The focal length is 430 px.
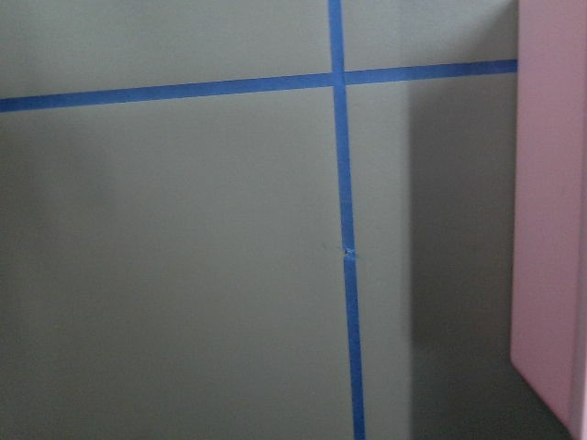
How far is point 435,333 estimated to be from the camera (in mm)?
350

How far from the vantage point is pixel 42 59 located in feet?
1.042

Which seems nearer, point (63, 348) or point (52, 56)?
point (52, 56)

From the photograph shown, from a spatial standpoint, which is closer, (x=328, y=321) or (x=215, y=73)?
(x=215, y=73)

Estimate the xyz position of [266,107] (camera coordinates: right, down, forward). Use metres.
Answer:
(-0.021, -0.087, 0.325)

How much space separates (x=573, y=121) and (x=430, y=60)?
0.112 m

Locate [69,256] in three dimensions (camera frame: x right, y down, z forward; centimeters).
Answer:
(-17.8, 2.7, 33.8)

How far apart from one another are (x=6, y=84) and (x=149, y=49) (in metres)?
0.112

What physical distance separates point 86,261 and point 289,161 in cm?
17.9

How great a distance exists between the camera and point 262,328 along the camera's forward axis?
348mm

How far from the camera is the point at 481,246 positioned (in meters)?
0.341

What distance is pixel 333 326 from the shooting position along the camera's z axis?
348 millimetres

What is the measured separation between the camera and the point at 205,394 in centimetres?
35.4

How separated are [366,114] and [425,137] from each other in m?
0.049

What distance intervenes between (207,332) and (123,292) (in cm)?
7.4

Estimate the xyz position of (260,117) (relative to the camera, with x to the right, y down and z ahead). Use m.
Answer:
(-0.026, -0.080, 0.326)

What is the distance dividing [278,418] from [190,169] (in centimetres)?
21.8

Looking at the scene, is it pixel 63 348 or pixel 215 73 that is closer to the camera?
pixel 215 73

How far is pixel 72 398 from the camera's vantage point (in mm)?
353

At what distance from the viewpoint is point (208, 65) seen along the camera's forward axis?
320mm

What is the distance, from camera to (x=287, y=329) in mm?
348
